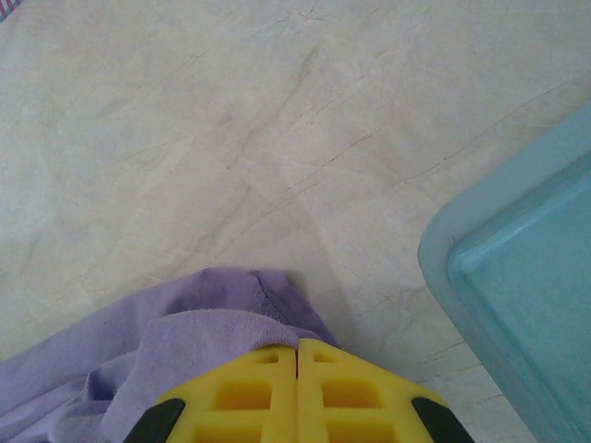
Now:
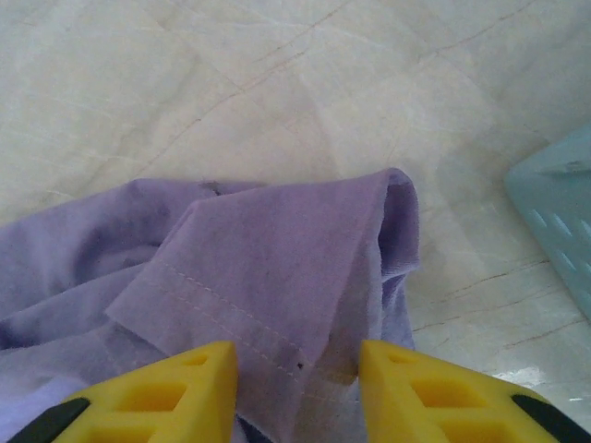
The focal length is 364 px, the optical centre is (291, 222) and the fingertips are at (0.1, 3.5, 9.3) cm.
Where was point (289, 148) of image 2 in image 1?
[308, 246]
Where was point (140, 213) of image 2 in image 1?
[208, 291]
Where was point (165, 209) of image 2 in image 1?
[225, 289]
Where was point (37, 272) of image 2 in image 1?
[137, 331]
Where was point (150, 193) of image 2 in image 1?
[216, 277]
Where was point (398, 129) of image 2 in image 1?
[382, 232]
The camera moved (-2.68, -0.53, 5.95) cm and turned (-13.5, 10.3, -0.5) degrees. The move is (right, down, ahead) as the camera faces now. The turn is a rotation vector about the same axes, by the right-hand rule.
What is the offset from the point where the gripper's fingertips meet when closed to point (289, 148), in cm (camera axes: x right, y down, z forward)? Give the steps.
In image 1: (308, 246)
Lens distortion: small
Without the rotation = (308, 246) rotated by (13.5, -10.3, 0.5) degrees = (242, 159)
Disparity in x = 242 - 289 = -47 px
Pixels from centre = 242 - 291 = -49 px
Depth = (focal length × move right - pixels from centre × move ahead) / disparity = (364 × (-2.68) - (-49) × 5.95) / (-47) = (-975.52 - (-291.55)) / (-47) = -683.97 / (-47) = 14.6 cm
Right of the camera = (x - centre x) × depth / focal length = (289 - 291) × 14.6 / 364 = -0.1 cm
Down from the camera = (y - centre y) × depth / focal length = (148 - 222) × 14.6 / 364 = -3.0 cm
From the fingertips = (right, down, depth) - fingertips = (-0.1, -3.0, 14.6) - (0.1, 3.5, 9.3) = (-0.2, -6.5, 5.3) cm
If I closed now, would that point be between the fingertips? no
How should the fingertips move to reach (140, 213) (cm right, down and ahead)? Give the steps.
In image 1: (208, 291)
Lens distortion: small
Without the rotation = (208, 291) rotated by (13.5, -10.3, 0.5) degrees = (137, 205)
Disparity in y = 205 - 213 = -8 px, too small to triangulate
Estimated depth ≈ 15.6 cm
Right of the camera = (x - centre x) × depth / focal length = (140 - 291) × 15.6 / 364 = -6.5 cm
Down from the camera = (y - centre y) × depth / focal length = (213 - 222) × 15.6 / 364 = -0.4 cm
From the fingertips = (right, down, depth) - fingertips = (-6.5, -0.4, 15.6) - (0.1, 3.5, 9.3) = (-6.6, -3.9, 6.3) cm
If I closed now, would that point be between the fingertips? no
